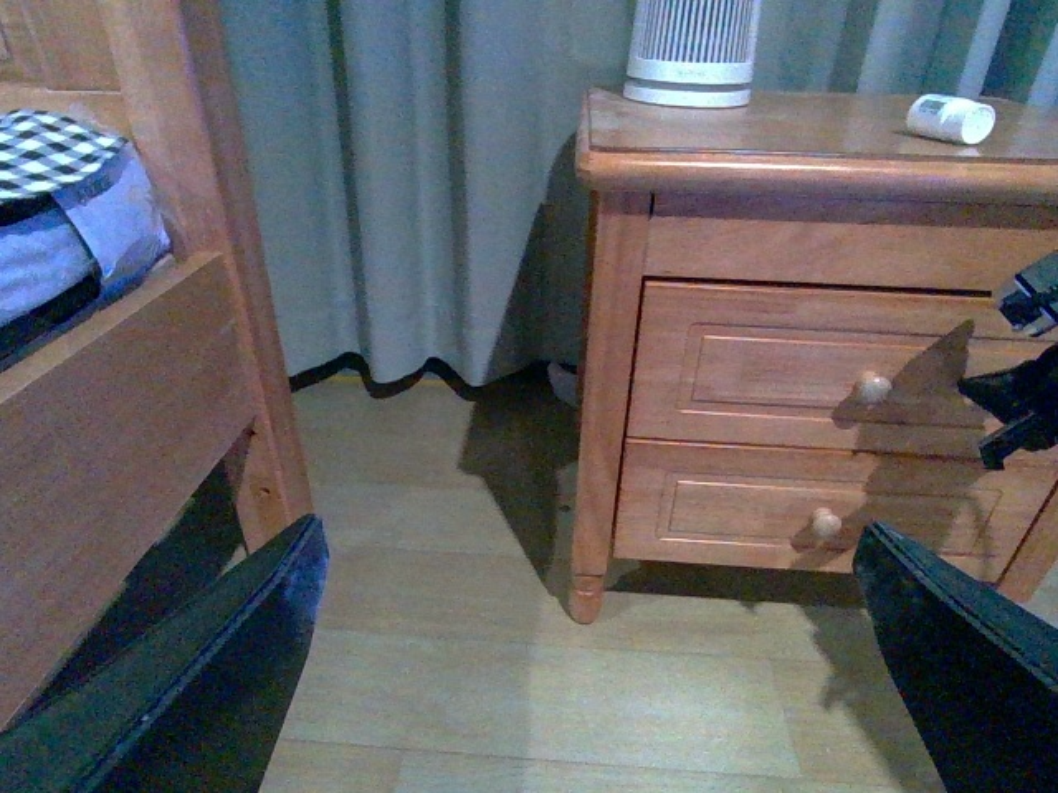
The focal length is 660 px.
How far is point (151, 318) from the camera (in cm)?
42.5
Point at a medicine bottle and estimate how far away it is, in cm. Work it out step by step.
Pixel: (951, 119)
Edge pixels: (908, 112), (993, 126)
Apparent size = √((993 - 908)² + (126 - 112)²) = 86 px
True size ≈ 6.1 cm
Depth = focal length · true size / apparent size = 660 · 6.1 / 86 = 46.8 cm
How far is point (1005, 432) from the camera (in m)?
0.41
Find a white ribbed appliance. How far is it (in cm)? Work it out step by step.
Pixel: (693, 48)
Edge pixels: (629, 48), (755, 56)
Apparent size = √((755 - 629)² + (56 - 48)²) = 126 px
True size ≈ 12.1 cm
Depth = focal length · true size / apparent size = 660 · 12.1 / 126 = 63.4 cm
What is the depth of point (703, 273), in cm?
47.4
